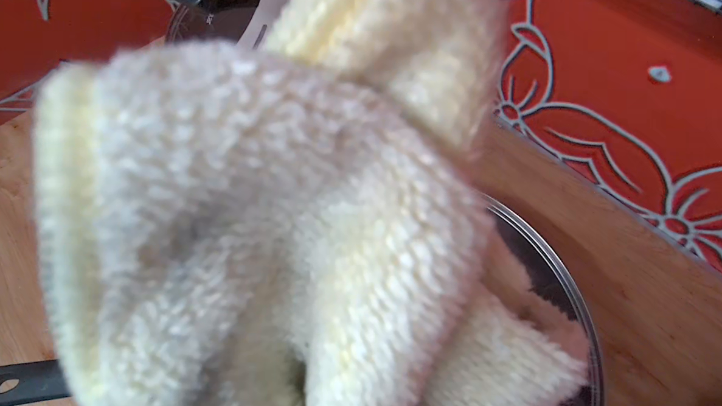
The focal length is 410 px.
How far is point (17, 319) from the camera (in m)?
0.45
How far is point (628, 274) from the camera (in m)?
0.45
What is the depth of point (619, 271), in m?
0.46
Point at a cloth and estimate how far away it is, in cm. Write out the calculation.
Location: (219, 355)
Opposite edges: (47, 309), (484, 202)
Size in pixels = √((484 − 47)² + (309 − 202)²) = 450 px
Physical size ≈ 6.4 cm
Distance = focal length × physical size / size in pixels = 410 × 6.4 / 450 = 5.8 cm
